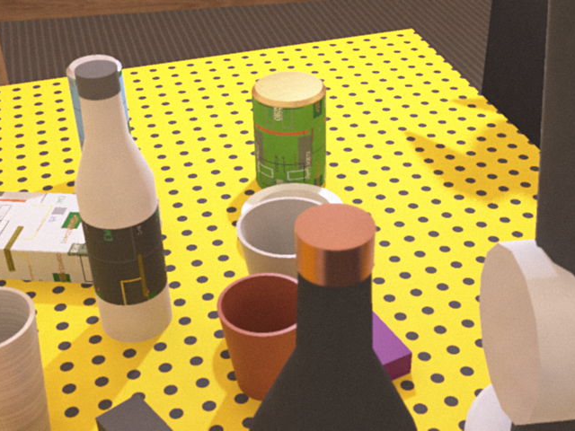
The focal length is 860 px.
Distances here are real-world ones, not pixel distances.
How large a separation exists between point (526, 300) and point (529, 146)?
1.689 feet

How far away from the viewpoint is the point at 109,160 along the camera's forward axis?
618 mm

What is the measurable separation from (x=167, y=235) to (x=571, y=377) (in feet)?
1.511

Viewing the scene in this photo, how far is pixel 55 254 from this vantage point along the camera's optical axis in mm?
753

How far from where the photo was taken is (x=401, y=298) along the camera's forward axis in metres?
0.742

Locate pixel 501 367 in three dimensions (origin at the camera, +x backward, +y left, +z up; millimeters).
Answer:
(-519, -130, -92)

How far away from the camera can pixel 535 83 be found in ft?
3.855

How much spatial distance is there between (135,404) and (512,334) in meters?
0.256

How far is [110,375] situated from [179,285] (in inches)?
4.62

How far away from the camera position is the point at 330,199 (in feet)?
2.715

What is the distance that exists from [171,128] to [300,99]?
237mm

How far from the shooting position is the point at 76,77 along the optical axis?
0.592 m

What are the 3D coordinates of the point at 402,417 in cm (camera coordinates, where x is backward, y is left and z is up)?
(-36.6, -4.9, -8.6)

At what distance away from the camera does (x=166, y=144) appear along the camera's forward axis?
972 mm

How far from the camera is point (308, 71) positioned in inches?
44.04

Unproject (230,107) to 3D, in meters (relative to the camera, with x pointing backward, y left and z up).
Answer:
(-1.041, 0.069, 0.131)

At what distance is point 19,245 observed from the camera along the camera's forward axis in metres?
0.760
